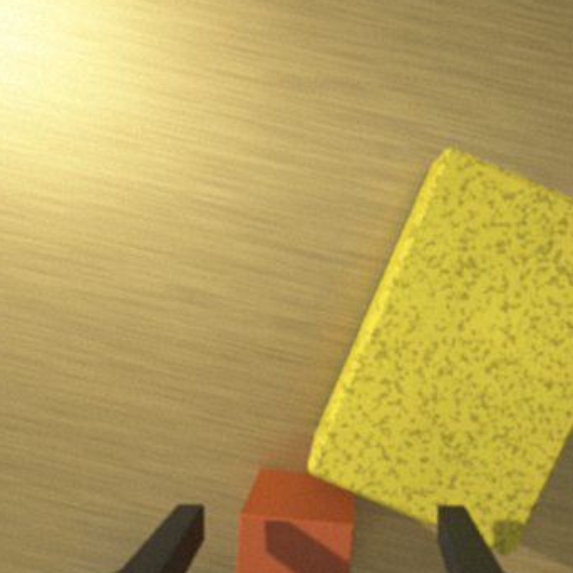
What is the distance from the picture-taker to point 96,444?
8.20 inches

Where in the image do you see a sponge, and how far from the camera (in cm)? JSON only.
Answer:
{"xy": [480, 347], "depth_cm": 15.1}

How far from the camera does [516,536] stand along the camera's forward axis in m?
0.153

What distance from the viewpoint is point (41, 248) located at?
8.09 inches

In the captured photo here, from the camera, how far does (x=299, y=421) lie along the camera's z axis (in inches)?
7.76

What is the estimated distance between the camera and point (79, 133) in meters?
0.200

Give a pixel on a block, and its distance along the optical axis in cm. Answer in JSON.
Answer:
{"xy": [294, 552], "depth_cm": 16.4}

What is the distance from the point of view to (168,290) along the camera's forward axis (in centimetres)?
20.0

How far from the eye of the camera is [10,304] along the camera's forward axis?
209 millimetres
